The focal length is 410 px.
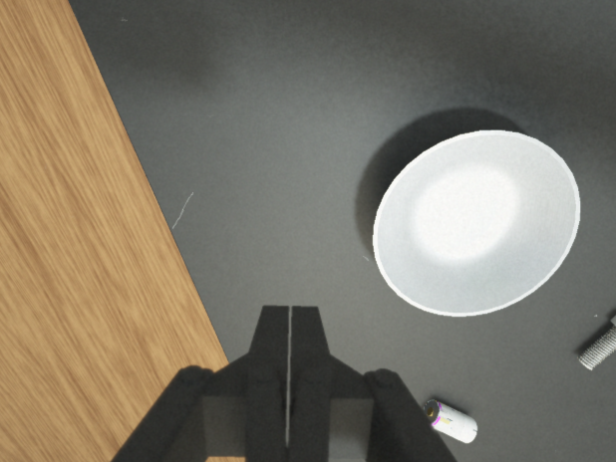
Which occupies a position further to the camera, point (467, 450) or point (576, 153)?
point (467, 450)

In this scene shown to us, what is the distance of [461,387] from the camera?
17.47 inches

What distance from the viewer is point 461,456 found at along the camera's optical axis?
48.8 centimetres

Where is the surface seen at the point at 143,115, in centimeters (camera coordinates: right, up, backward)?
(-13.0, 9.1, -32.0)

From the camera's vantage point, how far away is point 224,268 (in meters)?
0.378

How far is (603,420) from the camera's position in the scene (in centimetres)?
46.7

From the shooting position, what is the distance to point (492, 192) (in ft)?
1.142

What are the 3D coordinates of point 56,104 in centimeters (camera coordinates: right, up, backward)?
(-59.4, 30.0, -95.4)

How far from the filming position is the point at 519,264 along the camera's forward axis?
0.354 m

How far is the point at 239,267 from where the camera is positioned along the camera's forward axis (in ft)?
1.240

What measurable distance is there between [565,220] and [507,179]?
5.2cm

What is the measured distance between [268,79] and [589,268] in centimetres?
33.2

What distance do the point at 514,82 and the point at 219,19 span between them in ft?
0.738

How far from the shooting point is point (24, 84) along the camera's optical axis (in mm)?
934

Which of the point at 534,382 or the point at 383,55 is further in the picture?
the point at 534,382

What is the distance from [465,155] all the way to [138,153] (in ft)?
0.861

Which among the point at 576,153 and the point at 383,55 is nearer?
the point at 383,55
